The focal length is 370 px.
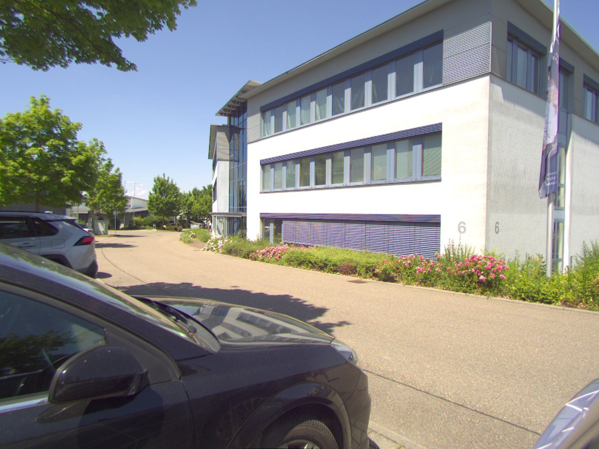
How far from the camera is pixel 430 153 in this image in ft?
46.7

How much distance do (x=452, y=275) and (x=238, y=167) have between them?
22.4 m

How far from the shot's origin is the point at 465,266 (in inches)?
367

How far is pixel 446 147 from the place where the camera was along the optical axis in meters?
13.5

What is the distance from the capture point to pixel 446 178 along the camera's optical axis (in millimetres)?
13534

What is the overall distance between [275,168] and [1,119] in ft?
49.3

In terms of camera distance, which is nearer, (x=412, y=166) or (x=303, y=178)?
(x=412, y=166)

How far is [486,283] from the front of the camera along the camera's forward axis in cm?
906

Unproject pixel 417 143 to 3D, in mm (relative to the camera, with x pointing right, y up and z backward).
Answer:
(4546, 2999, -14550)

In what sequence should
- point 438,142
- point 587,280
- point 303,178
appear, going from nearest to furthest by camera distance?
point 587,280 < point 438,142 < point 303,178

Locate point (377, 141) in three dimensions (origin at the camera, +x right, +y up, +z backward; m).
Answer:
(3.35, 3.40, -16.10)

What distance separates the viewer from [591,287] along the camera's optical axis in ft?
25.1

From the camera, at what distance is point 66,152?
21101mm

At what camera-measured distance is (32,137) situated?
806 inches

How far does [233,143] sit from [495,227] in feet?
73.5

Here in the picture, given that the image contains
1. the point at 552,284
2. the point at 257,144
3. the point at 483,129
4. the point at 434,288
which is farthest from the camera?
the point at 257,144

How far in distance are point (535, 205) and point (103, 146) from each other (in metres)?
37.8

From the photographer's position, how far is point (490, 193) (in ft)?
40.8

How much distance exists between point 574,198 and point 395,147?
8.63m

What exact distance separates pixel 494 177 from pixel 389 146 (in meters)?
4.34

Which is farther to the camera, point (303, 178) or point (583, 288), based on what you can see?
point (303, 178)

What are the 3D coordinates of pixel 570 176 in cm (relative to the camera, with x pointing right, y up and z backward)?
(1202, 204, -1718)

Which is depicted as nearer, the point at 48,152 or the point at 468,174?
the point at 468,174
